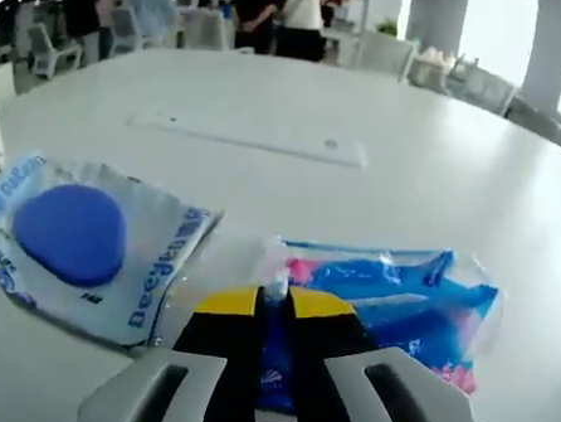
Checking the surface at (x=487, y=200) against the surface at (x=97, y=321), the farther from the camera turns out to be the surface at (x=487, y=200).
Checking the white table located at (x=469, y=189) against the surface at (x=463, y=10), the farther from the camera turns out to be the surface at (x=463, y=10).
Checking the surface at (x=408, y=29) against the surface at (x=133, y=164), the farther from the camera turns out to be the surface at (x=408, y=29).
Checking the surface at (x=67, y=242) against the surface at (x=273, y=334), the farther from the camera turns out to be the surface at (x=67, y=242).
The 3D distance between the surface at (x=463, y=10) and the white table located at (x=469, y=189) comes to 439cm.
